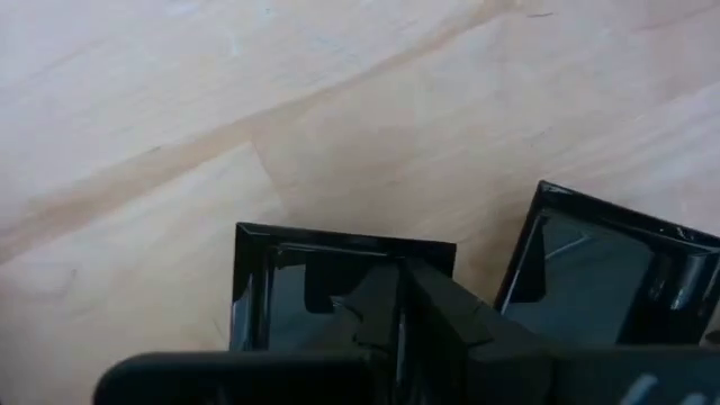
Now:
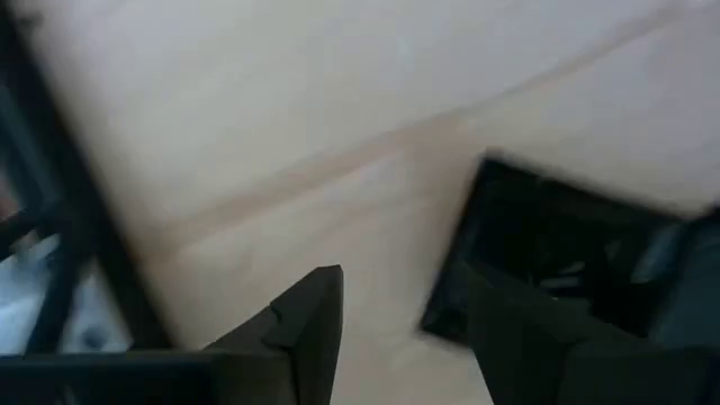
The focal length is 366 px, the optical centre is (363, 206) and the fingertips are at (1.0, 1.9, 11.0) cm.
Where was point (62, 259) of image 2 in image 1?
out of view
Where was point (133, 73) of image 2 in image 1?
out of view
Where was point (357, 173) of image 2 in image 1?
[198, 171]
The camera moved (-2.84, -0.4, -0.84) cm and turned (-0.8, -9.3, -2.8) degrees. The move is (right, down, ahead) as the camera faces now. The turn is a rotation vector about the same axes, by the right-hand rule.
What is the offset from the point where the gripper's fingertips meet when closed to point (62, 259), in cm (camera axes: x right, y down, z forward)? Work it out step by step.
Match in image 1: out of view, so can't triangulate
Depth by eye: about 13.5 cm
Right of the camera: about -11.3 cm
Down from the camera: about 2.0 cm
Offset = (right, down, depth) - fingertips = (-11.3, 2.0, 13.5) - (1.0, 1.9, 11.0) = (-12.3, 0.1, 2.5) cm
Would closing now pinch that exact spot? no
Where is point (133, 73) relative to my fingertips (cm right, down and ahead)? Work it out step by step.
Match in image 1: out of view, so can't triangulate
Depth by eye: about 13.8 cm
Right of the camera: about -8.8 cm
Down from the camera: about -5.1 cm
Offset = (right, down, depth) - fingertips = (-8.8, -5.1, 13.8) - (1.0, 1.9, 11.0) = (-9.8, -7.0, 2.8) cm
Would closing now pinch that exact spot? no
